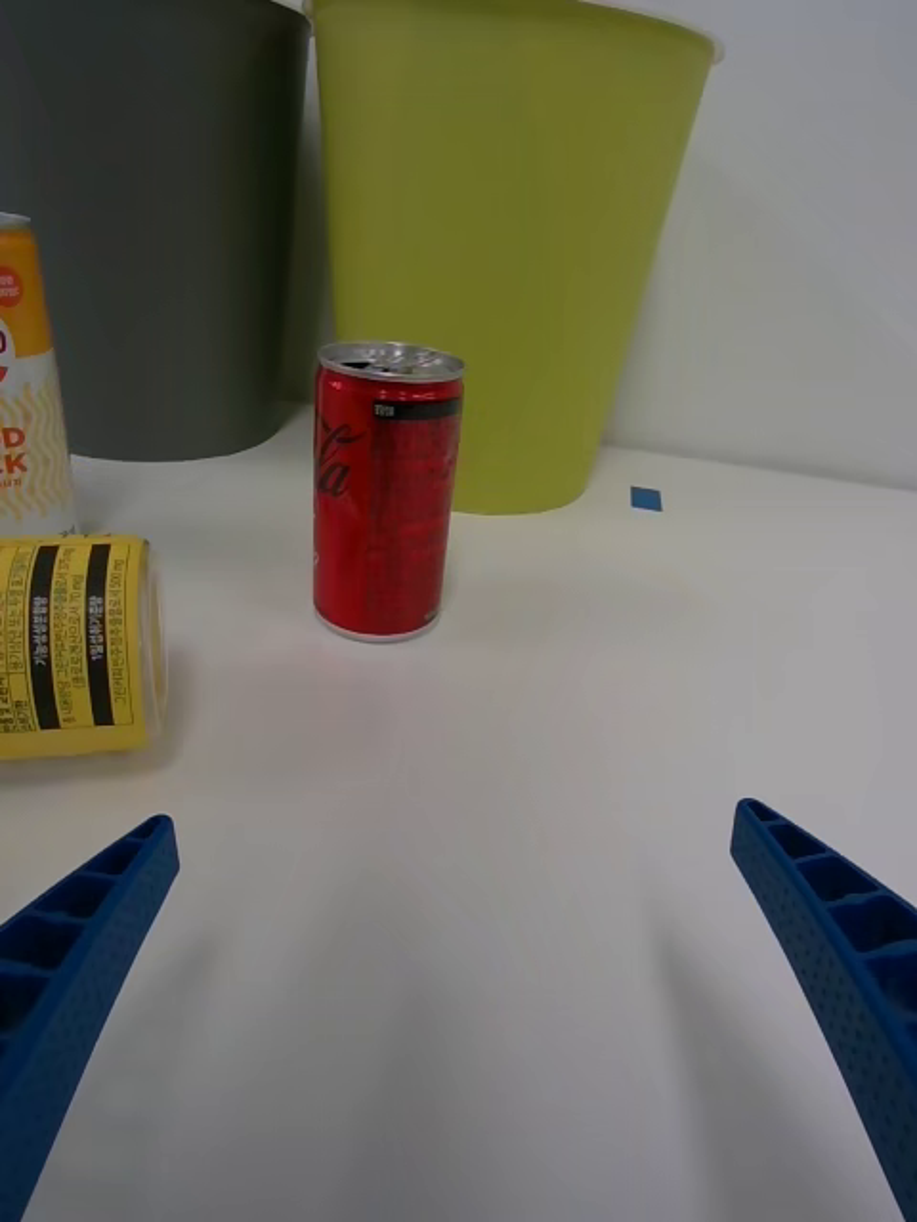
How far does the camera sit from the light green bin near 524,197 (centimeters)? Return JSON. -> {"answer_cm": 33.1}
From this photo, how wide is the red can near 386,440 (centimeters)? Return JSON. -> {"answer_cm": 4.9}
Which object, the gray bin near 157,184 or the red can near 386,440, has more distance to the camera? Return JSON. -> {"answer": "gray bin"}
I need the length of the red can near 386,440. I need it in centimeters. Return JSON. -> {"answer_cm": 11.2}
Find the distance between the gray bin near 157,184 and the light green bin near 524,197. I need it in centimeters. Return JSON. -> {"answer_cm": 17.6}
